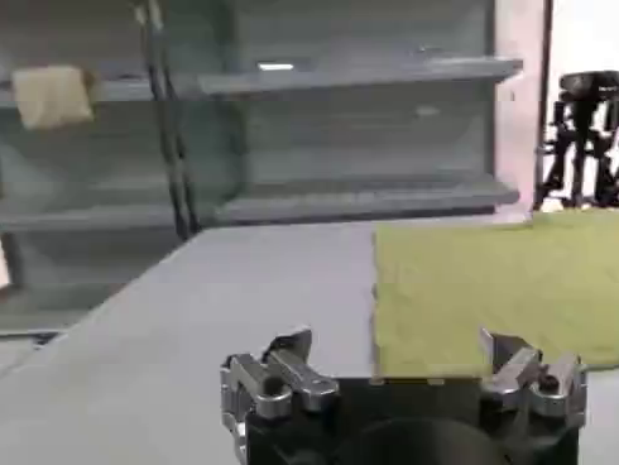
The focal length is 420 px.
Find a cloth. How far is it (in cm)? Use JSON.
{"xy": [49, 87], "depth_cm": 113.7}
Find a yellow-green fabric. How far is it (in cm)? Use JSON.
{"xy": [614, 286], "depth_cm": 46.2}
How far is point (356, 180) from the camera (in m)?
1.500
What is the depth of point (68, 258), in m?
1.641
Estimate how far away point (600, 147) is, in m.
1.231
